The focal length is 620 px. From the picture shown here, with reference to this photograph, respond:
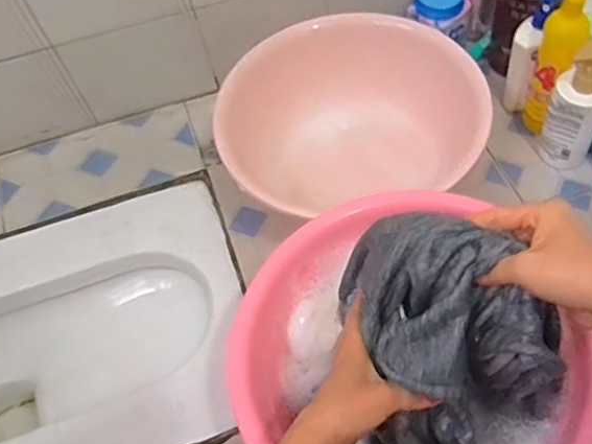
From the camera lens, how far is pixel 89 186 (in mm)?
961

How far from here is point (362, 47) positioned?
846 mm

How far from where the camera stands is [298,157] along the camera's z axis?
35.07 inches

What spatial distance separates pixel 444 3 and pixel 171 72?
0.43 meters

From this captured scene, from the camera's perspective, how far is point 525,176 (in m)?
0.86

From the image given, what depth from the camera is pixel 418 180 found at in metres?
0.89

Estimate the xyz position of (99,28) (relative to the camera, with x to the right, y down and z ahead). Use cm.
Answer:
(-26.3, -26.4, 89.9)

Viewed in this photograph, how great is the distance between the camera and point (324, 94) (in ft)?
2.87

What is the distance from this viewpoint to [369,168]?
35.51 inches

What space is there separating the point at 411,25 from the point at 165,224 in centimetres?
44.3

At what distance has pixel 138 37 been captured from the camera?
36.49 inches

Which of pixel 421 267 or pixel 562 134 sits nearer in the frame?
pixel 421 267

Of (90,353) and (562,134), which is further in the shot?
(90,353)

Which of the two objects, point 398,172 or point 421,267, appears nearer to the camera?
point 421,267

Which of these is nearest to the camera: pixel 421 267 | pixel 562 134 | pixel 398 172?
pixel 421 267

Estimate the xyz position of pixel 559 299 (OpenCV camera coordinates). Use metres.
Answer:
(0.184, 0.054, 0.409)

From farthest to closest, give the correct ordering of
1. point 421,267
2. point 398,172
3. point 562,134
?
point 398,172 > point 562,134 > point 421,267

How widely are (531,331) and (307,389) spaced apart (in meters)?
0.29

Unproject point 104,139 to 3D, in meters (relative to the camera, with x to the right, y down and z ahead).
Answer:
(-0.287, -0.126, 1.002)

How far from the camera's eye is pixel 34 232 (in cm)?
93.3

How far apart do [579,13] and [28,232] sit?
2.627 feet

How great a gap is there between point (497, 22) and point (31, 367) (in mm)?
859

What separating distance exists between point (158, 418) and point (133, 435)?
0.106 ft
